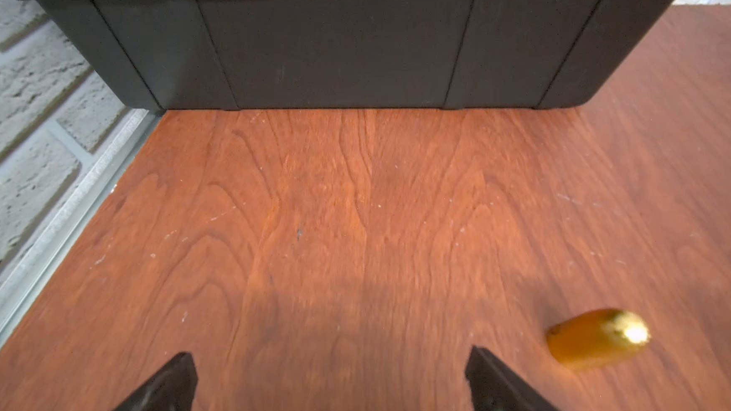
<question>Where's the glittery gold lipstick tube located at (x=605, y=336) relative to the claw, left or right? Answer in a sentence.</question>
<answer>For the glittery gold lipstick tube located at (x=605, y=336), it's right.</answer>
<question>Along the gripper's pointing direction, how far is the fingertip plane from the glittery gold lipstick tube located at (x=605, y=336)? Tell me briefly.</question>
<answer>1.4 cm along the approach axis.</answer>
